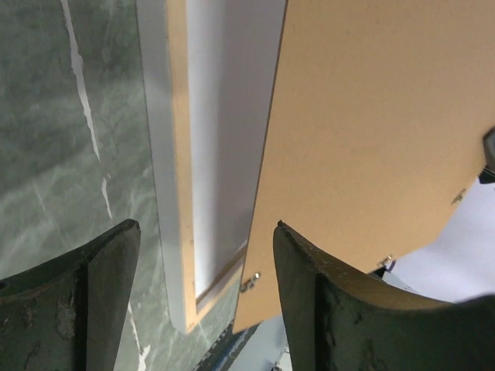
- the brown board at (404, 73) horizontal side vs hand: right
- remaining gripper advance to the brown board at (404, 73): 4.3 inches
